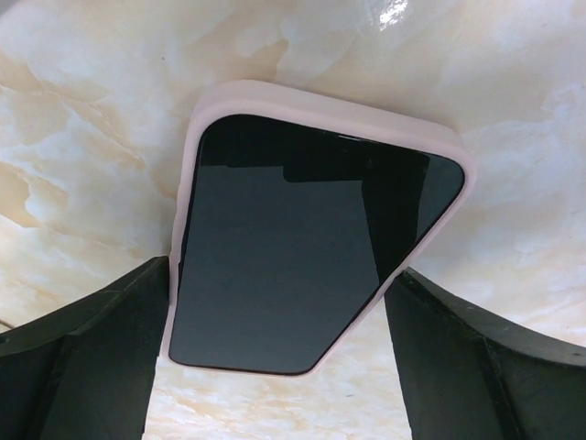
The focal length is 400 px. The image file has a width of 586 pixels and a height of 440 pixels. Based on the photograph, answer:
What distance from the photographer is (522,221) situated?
13.2 cm

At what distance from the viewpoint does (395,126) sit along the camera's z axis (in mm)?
96

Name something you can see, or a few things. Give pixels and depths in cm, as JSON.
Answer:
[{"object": "black-screened phone", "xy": [293, 248], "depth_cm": 12.5}, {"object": "pale pink phone case", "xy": [320, 102], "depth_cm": 9.5}]

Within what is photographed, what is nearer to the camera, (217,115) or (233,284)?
(217,115)

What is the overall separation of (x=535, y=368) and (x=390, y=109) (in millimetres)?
67

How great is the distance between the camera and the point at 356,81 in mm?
98

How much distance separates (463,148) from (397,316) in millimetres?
60

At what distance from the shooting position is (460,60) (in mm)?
94

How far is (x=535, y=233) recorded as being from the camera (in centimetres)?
13.6

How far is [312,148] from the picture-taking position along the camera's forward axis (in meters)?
0.10

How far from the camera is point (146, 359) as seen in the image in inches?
4.63

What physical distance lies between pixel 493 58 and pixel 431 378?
8.0 cm

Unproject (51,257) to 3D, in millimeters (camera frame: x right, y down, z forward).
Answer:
(-97, 15, 153)

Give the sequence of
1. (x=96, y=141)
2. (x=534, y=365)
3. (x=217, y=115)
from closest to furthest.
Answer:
(x=534, y=365), (x=217, y=115), (x=96, y=141)

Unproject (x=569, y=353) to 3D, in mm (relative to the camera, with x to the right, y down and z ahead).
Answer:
(48, 23, 71)

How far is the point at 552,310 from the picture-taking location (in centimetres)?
17.0

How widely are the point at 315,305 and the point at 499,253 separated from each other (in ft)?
0.23

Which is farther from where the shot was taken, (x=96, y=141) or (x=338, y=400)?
(x=338, y=400)
